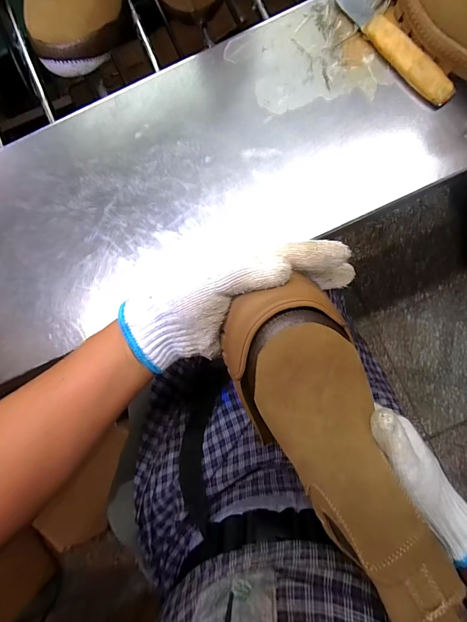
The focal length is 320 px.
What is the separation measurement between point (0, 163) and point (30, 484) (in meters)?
0.326

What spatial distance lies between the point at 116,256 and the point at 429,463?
0.365 metres

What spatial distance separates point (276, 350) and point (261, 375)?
1.07 inches

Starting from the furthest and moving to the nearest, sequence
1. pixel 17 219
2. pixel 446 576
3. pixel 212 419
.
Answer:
pixel 212 419 > pixel 17 219 > pixel 446 576

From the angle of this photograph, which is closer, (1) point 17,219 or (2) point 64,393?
(2) point 64,393

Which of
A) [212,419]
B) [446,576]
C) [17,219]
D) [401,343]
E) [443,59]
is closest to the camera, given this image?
[446,576]

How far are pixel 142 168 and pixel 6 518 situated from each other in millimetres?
313

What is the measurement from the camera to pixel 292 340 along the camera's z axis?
0.792 ft

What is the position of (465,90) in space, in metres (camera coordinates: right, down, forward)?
(0.234, -0.224, 0.275)

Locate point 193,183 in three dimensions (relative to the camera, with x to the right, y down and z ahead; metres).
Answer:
(-0.041, -0.137, 0.332)

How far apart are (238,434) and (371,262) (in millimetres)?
783

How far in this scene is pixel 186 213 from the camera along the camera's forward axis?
334 mm

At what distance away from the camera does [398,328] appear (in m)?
0.965

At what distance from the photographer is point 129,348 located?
274mm

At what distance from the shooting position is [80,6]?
12.88 inches

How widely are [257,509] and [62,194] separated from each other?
1.332 ft

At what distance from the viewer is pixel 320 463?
25.8 centimetres

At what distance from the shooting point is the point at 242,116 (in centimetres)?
32.3

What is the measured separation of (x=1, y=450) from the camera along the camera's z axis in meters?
0.244

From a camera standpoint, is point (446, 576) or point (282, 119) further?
point (282, 119)

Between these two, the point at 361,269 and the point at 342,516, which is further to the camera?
the point at 361,269

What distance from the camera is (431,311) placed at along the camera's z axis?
0.945 metres

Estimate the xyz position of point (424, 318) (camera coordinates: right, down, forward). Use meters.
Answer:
(0.614, 0.020, 0.950)
